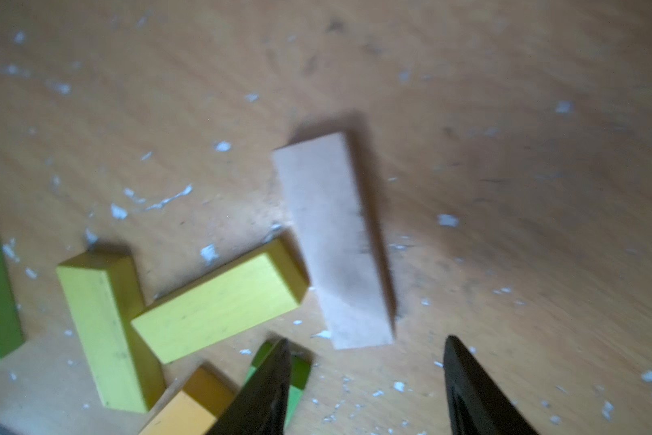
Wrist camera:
Fingertips: closer than 8.1 centimetres to the pale wooden block at (334, 243)?
yes
Relative to the gripper, how far over to the left or right is the yellow block at (219, 301) (cm)?
6.4 centimetres left
What forward distance along the gripper's pointing direction separates the fingertips from the yellow block at (219, 301) (cm)?
2.9 centimetres
